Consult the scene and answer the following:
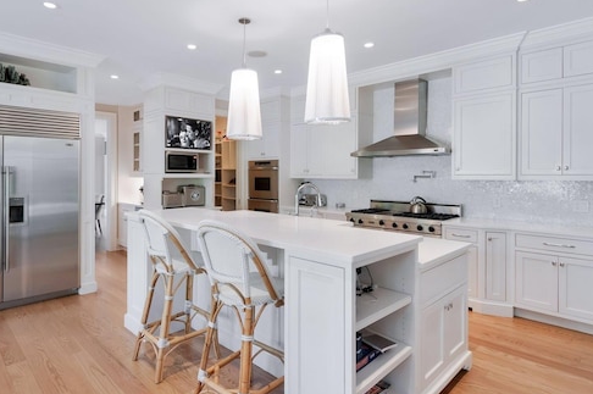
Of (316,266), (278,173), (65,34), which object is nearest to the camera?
(316,266)

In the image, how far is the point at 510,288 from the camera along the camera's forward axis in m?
3.63

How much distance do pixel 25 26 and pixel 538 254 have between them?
5.02m

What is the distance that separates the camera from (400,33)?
341cm

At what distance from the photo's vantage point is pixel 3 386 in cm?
212

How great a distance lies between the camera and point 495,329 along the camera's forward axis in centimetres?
338

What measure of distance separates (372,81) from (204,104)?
231 cm

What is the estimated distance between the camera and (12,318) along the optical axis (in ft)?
10.2

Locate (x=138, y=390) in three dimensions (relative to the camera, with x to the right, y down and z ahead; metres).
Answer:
(-0.99, 1.20, 2.16)

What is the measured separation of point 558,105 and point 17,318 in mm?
5334

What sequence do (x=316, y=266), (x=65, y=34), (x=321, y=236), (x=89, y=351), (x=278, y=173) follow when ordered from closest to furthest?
(x=316, y=266)
(x=321, y=236)
(x=89, y=351)
(x=65, y=34)
(x=278, y=173)

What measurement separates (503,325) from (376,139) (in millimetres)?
2581

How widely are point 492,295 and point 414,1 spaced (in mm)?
2787

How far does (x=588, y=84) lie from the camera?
132 inches

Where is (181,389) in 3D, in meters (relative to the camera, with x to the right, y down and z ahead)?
(-0.73, 1.20, 2.21)

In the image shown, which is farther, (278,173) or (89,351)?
(278,173)

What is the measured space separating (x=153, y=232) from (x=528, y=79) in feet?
12.0

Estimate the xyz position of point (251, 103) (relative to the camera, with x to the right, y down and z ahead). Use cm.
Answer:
(-36, -73, 274)

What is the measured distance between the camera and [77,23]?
2.89m

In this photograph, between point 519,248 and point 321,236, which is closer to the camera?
point 321,236

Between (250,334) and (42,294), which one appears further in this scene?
(42,294)

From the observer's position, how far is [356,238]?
74.3 inches

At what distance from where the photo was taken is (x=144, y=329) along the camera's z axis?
8.21 ft
